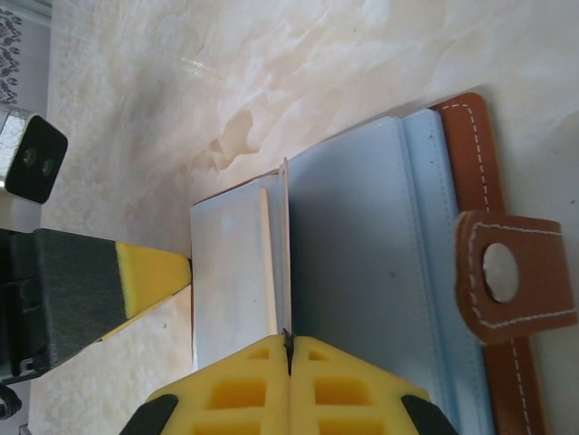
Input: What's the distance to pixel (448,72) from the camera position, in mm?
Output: About 109 mm.
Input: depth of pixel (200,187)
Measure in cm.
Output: About 21.0 cm.
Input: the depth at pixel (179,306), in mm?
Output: About 219 mm.
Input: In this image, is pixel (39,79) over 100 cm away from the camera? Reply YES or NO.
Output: NO.
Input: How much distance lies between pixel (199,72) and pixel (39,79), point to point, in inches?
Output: About 23.7 in.
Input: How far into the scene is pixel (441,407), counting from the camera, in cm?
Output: About 9.3 cm.
